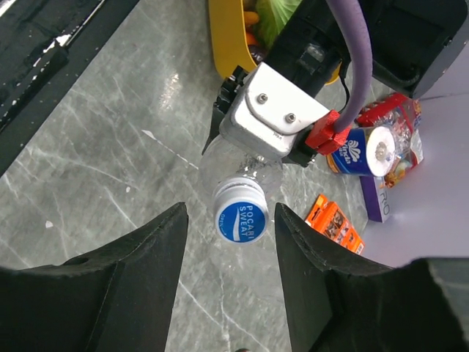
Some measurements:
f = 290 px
Query: Determine the physical width of the bottle cap at (239, 204). (in centimeters)
Result: ~2.8 centimeters.
Query: From the camera's point of view, is the bottle cap at (239, 204) or the yellow basket at (231, 54) farther away?
Result: The yellow basket.
